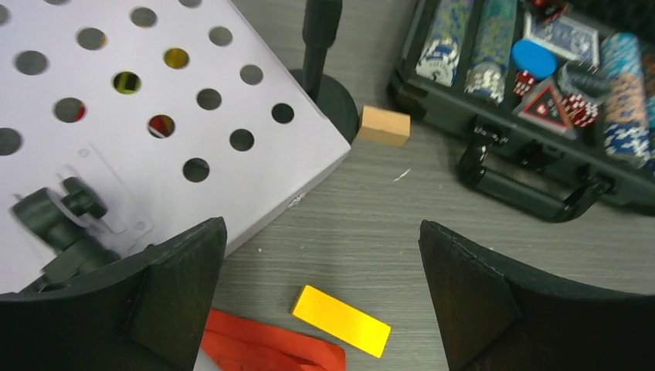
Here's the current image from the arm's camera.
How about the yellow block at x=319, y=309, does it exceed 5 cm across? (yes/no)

No

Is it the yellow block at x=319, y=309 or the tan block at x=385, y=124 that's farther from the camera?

The tan block

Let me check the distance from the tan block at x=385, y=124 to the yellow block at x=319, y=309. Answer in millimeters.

187 mm

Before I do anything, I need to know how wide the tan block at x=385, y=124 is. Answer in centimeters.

3.3 cm

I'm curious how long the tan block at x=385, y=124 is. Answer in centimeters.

5.2 cm

